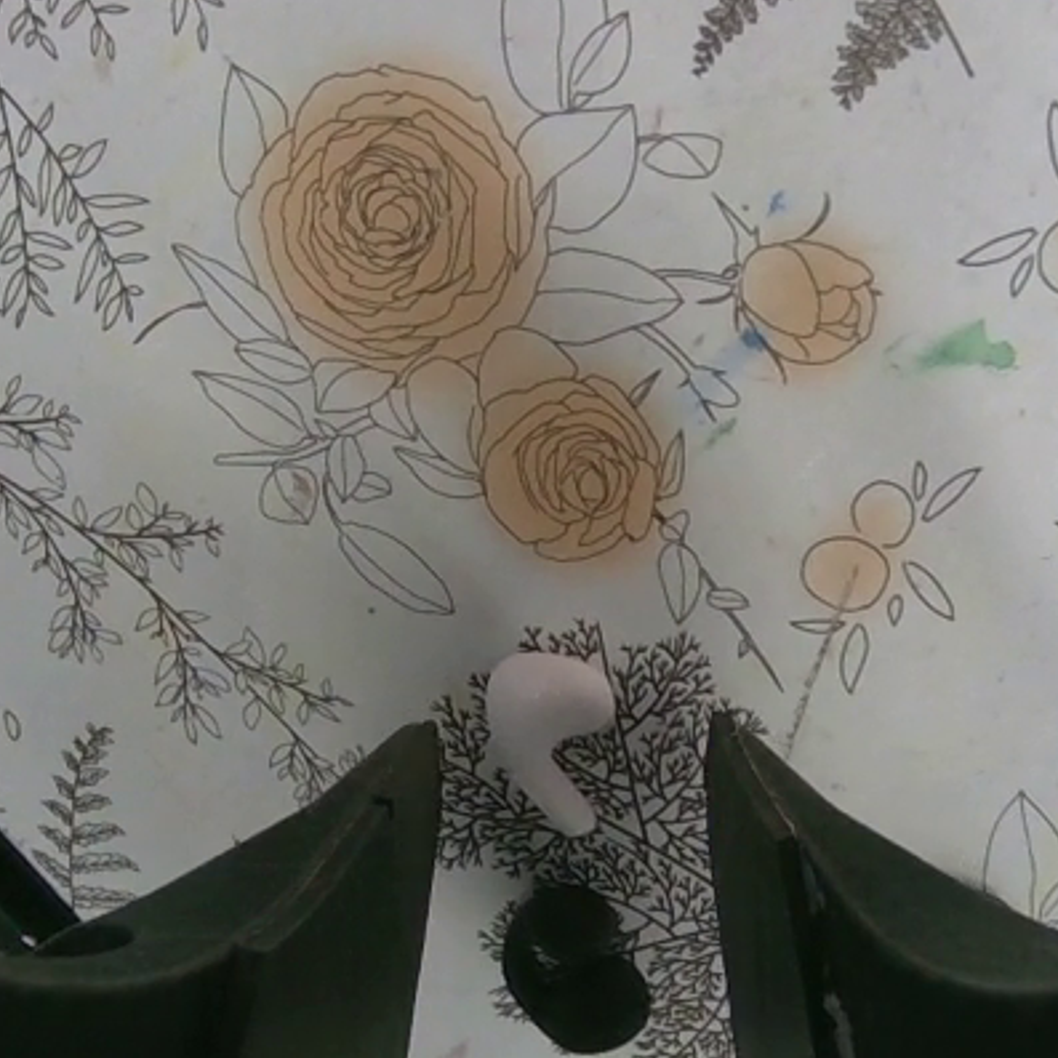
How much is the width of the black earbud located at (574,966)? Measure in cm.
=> Best guess: 2.0 cm.
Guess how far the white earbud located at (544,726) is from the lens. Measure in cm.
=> It's about 16.3 cm away.
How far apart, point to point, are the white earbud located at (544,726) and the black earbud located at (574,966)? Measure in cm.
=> It's about 4.0 cm.
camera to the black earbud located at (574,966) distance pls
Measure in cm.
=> Close to 16.8 cm.
